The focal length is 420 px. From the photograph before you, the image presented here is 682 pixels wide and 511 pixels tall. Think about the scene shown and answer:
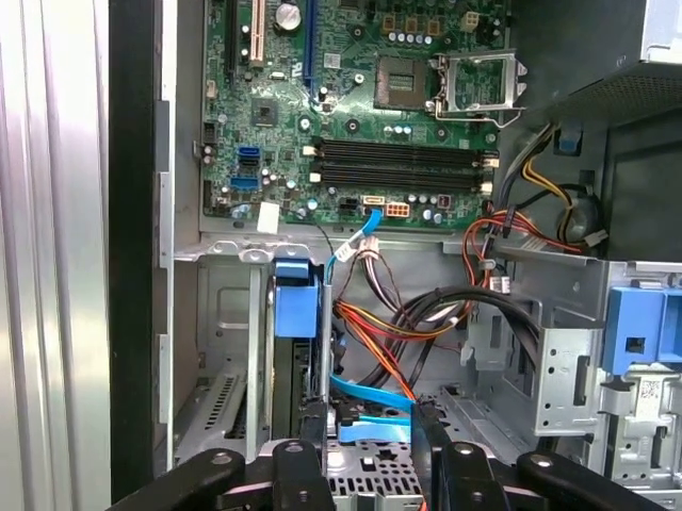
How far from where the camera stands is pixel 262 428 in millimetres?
225

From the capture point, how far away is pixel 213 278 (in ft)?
1.202

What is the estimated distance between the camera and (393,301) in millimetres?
346

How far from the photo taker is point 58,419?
0.366m

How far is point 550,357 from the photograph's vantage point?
227mm

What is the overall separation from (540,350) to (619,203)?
21.8cm

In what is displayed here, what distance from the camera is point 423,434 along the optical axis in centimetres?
12.8

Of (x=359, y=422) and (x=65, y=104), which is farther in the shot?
(x=65, y=104)

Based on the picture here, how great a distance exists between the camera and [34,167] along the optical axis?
0.347 metres

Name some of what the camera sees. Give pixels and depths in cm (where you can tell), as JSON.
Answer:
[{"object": "disk", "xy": [295, 310], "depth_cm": 21.7}, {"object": "blue cable", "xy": [373, 392]}]

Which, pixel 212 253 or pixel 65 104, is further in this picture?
pixel 65 104

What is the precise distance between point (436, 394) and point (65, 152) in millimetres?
385

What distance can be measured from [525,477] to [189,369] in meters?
0.276

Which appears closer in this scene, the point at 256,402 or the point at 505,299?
the point at 256,402

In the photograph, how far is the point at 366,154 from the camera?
1.144 ft

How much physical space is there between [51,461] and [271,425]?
27.6 cm

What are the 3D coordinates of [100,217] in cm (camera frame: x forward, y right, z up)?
(35.5, -20.4, 3.7)

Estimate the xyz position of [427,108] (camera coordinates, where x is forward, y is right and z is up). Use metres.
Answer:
(0.355, 0.073, 0.129)
